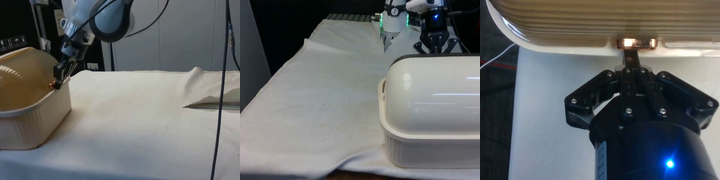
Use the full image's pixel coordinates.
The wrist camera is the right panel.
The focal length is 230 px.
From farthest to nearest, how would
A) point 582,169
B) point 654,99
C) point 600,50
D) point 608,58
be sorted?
point 582,169
point 608,58
point 600,50
point 654,99

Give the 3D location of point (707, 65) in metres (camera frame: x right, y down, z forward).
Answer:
(0.181, -0.048, 0.390)

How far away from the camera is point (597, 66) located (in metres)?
0.406

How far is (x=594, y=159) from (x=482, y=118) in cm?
110.2

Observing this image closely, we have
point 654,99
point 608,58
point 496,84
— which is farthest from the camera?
point 496,84

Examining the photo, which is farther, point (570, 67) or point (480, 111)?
point (480, 111)

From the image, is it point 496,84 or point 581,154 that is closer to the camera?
point 581,154

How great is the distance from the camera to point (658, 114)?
139 millimetres

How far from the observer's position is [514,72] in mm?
1249

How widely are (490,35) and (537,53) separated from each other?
3.191ft

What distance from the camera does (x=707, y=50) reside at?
0.856ft

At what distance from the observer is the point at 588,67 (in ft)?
1.340

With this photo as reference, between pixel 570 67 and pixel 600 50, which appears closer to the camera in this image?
pixel 600 50

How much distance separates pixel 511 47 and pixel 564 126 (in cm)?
87.6

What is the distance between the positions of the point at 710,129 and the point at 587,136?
22.1 centimetres

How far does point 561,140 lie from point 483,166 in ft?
3.825

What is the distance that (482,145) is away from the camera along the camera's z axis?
4.406ft

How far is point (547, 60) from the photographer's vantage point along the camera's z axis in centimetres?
41.3

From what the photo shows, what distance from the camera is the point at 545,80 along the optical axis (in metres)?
0.420

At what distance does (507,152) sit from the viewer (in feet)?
4.382

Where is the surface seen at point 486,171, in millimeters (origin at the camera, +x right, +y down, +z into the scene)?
(-678, 461, 1366)

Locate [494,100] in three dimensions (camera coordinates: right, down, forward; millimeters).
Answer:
(-598, 37, 1289)

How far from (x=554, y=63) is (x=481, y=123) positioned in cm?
111.4
